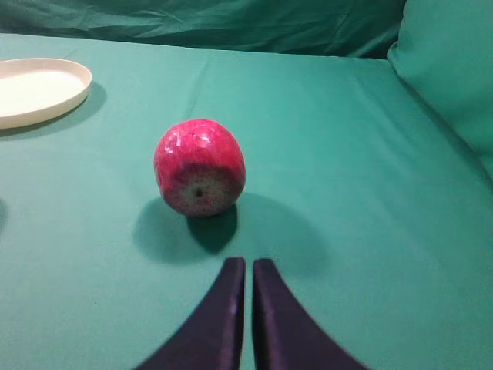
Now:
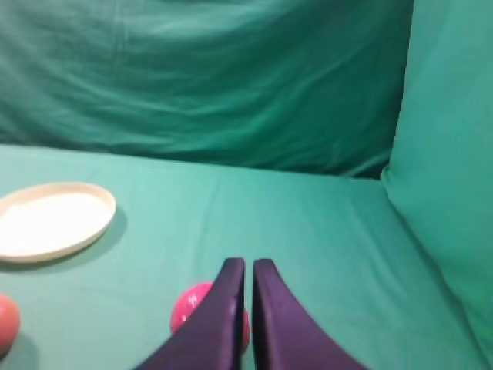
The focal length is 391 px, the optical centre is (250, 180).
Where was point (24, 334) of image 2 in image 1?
out of view
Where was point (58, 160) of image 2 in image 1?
[29, 44]
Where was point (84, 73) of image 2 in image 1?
out of view
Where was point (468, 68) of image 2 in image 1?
out of view
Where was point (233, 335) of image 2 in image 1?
on the gripper
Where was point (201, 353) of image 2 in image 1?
on the gripper
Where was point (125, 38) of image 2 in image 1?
out of view
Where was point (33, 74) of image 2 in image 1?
out of view
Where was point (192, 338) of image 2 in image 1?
on the gripper
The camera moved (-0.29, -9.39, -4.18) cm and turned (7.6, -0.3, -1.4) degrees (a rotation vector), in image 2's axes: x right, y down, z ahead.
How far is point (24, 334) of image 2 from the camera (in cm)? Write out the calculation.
Same point in image 1: out of view, so can't triangulate
Depth by eye ~ 34.7 cm
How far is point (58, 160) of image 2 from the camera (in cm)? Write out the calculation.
Same point in image 1: (29, 44)
Lens distortion: small
Without the rotation = (29, 44) rotated by (-7.6, 0.3, 1.4) degrees = (42, 95)
Disparity in y = 95 - 160 = -65 px
Pixels from centre = 95 - 180 = -85 px
Depth = (focal length * move down - pixels from centre * move ahead) / disparity = (391 * (-9.39) - (-85) * (-4.18)) / (-65) = (-3671.49 - 355.3) / (-65) = -4026.79 / (-65) = 62.0 cm
